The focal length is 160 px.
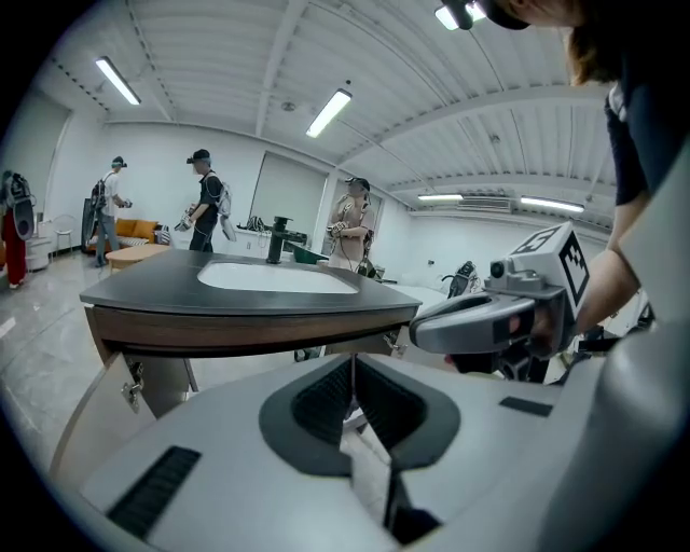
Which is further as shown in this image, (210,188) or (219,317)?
(210,188)

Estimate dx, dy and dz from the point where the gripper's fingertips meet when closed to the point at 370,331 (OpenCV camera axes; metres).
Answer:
(0.050, 0.096, 0.302)

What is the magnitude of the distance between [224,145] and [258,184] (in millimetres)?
1142

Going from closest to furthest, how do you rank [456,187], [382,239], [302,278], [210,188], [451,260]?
[302,278], [210,188], [456,187], [451,260], [382,239]

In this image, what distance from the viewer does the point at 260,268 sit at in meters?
0.52

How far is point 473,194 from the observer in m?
3.20

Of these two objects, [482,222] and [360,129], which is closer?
[360,129]

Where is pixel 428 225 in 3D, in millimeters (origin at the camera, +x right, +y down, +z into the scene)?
(2573, -1567, 4800)

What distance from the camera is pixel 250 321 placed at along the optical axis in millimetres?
231

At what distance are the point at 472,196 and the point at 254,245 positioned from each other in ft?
15.83

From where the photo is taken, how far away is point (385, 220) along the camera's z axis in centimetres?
491.8

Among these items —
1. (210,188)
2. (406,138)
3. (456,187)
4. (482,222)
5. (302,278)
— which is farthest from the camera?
(482,222)

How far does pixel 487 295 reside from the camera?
138mm

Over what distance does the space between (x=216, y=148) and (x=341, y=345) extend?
419.0 centimetres

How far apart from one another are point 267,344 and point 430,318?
0.27 metres

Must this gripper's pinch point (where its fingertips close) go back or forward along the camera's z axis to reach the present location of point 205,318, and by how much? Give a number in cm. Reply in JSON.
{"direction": "forward", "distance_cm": 7.9}

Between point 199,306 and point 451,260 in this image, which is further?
point 451,260

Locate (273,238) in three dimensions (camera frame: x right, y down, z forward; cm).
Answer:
(-29.1, -14.0, 59.5)

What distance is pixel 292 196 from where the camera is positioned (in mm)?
3554

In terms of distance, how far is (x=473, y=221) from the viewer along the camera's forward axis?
3663 millimetres

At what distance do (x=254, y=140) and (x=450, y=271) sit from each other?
586.6cm

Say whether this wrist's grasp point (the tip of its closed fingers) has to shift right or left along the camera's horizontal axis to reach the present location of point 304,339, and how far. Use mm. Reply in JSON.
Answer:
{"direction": "left", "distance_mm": 93}

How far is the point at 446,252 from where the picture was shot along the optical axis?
4.31 meters

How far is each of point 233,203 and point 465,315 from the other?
3.98 m

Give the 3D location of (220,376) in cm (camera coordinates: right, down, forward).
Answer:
(-77.5, 62.2, 74.4)

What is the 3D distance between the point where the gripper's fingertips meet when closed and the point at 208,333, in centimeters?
23.9

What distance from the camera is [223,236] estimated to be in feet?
9.34
